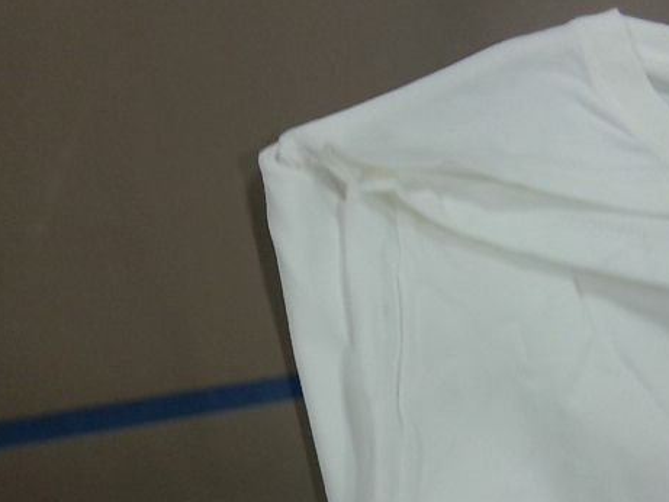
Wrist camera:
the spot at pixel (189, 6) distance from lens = 278 millimeters
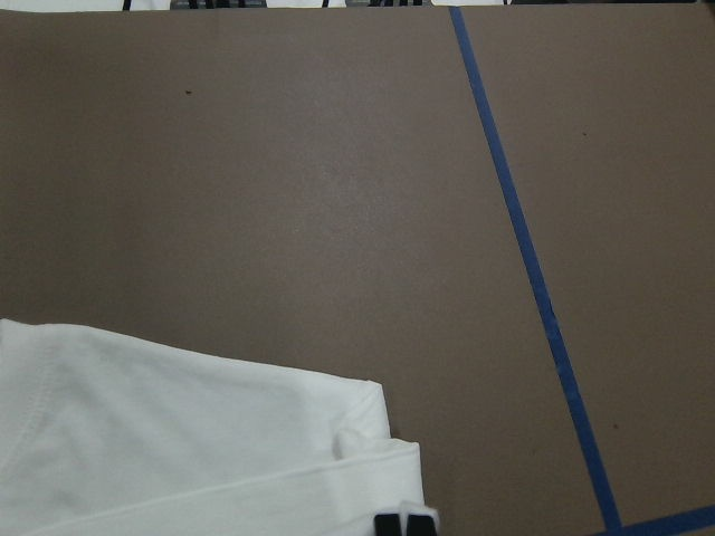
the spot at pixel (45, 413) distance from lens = 267 millimeters
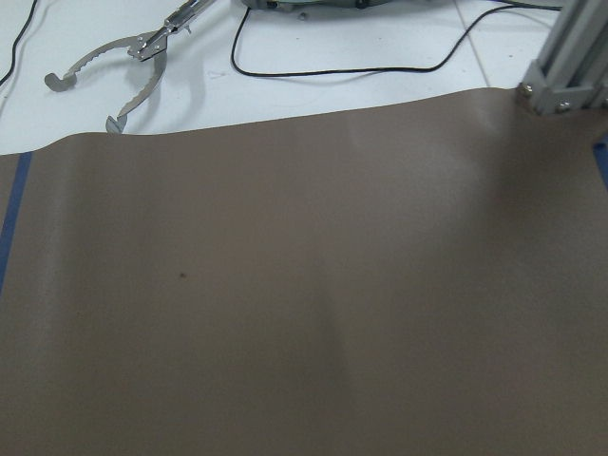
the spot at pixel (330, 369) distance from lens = 243 millimeters
